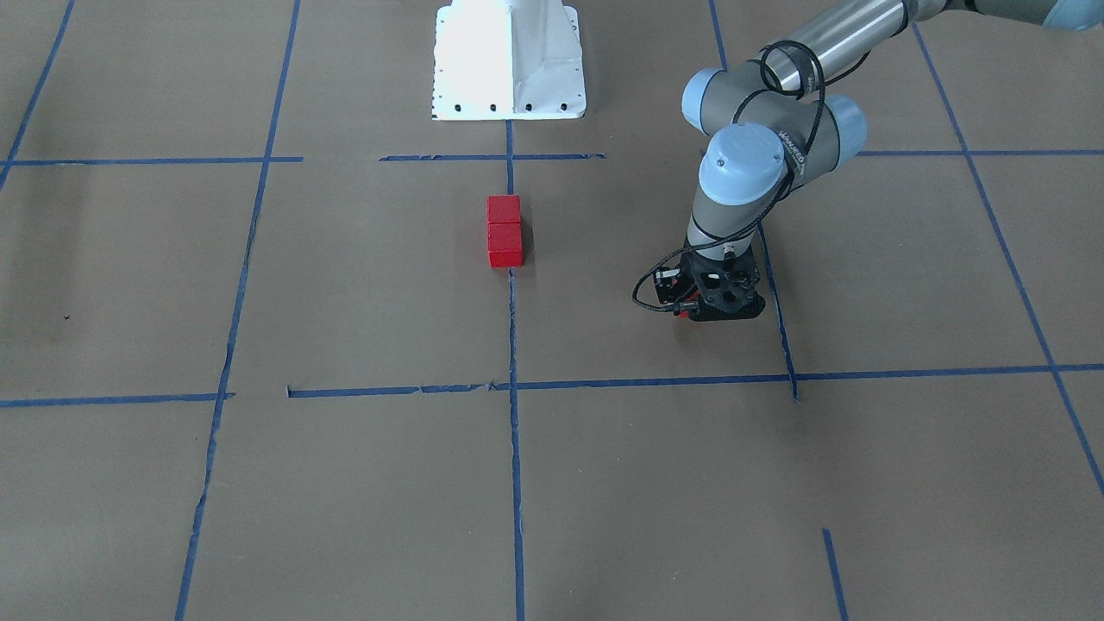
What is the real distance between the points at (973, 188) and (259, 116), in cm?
121.8
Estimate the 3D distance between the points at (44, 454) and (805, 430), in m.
1.010
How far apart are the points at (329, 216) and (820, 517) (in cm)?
83.0
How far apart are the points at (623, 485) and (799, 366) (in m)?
0.318
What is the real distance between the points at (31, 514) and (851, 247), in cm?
120.2
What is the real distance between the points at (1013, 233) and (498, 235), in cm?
83.9
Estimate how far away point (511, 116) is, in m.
1.020
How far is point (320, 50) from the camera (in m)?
1.073
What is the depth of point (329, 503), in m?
0.760
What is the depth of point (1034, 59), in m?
1.151
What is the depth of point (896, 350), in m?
0.882
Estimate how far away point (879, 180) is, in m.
1.011
